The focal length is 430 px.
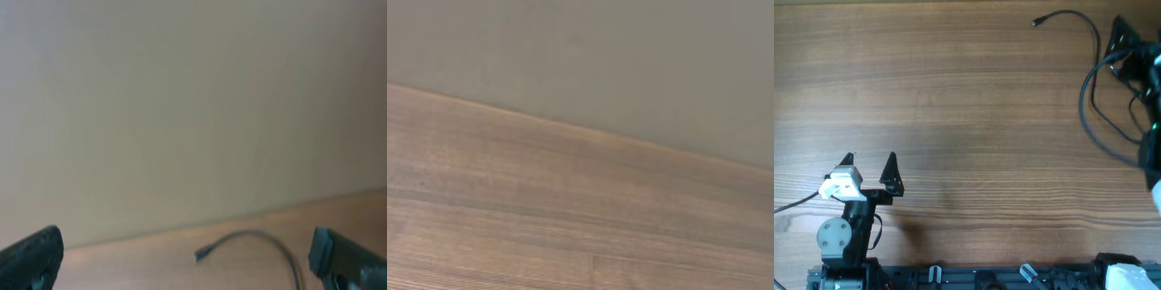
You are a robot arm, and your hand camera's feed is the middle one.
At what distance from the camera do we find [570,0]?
1.846ft

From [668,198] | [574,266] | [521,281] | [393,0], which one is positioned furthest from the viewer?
[393,0]

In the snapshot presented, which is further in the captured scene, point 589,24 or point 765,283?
point 589,24

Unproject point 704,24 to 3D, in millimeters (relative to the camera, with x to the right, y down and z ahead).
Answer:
(166, -160, 579)

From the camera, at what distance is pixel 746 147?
666mm

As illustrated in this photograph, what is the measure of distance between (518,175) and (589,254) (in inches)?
5.31

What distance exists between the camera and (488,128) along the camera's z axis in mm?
556

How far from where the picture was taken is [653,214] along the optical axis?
0.47m

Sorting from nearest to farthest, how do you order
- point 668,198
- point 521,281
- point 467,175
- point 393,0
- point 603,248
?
1. point 521,281
2. point 603,248
3. point 467,175
4. point 668,198
5. point 393,0

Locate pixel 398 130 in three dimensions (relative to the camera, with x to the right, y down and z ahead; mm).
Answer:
(-203, -15, 491)

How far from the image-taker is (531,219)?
16.09 inches

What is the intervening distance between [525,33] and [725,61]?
0.912ft

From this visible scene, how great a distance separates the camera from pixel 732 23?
57.9cm

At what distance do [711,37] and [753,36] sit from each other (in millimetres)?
59

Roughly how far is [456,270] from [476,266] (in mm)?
16

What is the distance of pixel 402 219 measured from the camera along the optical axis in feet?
1.20

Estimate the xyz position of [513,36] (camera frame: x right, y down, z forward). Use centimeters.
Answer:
(-8.7, -14.2, 58.1)

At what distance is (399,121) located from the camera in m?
0.51

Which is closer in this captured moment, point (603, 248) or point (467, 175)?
point (603, 248)

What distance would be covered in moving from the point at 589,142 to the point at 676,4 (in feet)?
0.70

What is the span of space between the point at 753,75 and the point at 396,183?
487 mm

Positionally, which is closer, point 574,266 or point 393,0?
point 574,266

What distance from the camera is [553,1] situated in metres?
0.56
